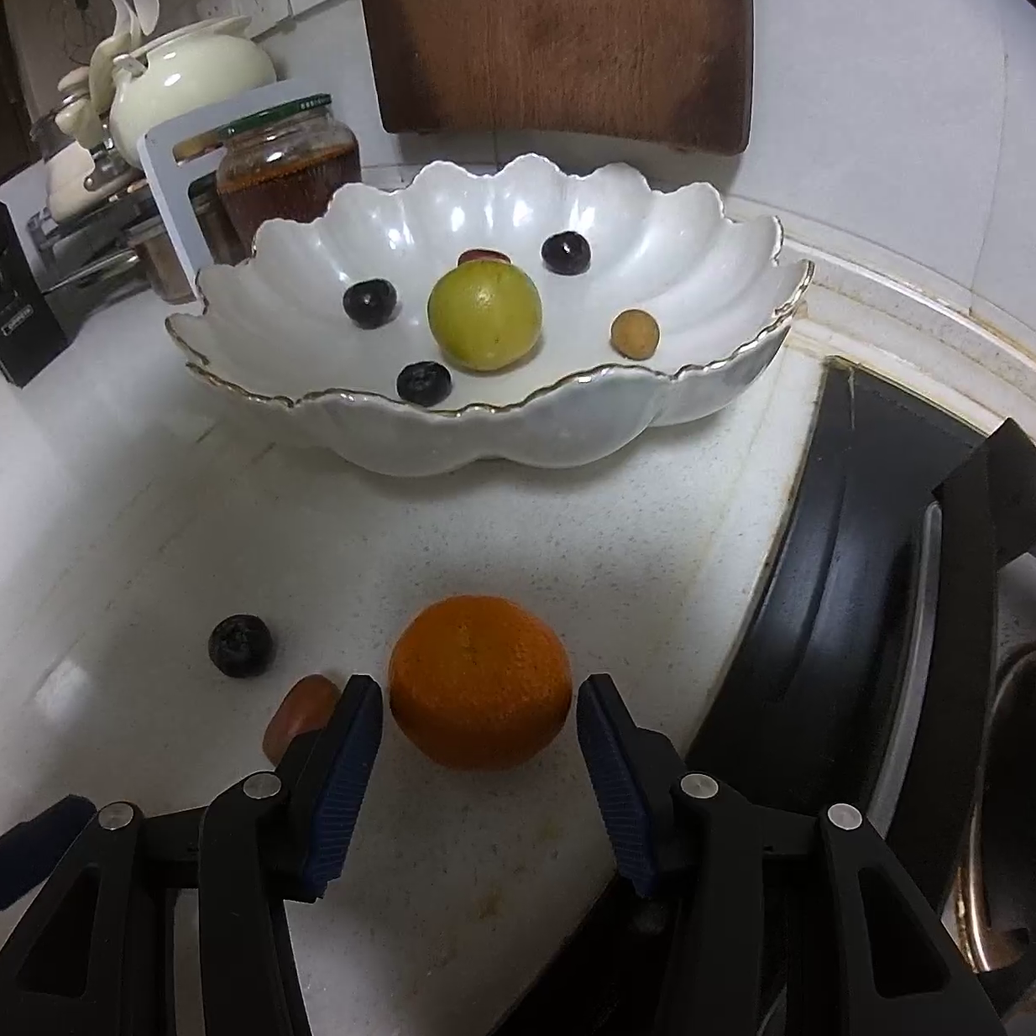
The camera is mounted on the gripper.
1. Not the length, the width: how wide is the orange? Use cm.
Probably around 4.2 centimeters.
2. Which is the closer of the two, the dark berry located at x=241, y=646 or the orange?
That would be the orange.
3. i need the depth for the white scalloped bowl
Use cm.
23.6 centimeters from the camera.
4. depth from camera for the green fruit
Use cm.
19.0 centimeters, roughly.
